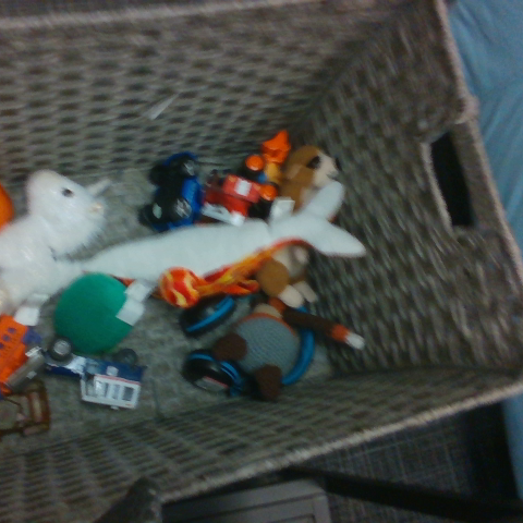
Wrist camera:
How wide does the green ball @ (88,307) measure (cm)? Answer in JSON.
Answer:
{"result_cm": 9.0}
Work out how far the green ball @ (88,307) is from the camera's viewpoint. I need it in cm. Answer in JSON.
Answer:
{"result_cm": 87.5}
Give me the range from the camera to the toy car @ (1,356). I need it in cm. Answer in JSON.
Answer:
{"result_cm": 82.5}
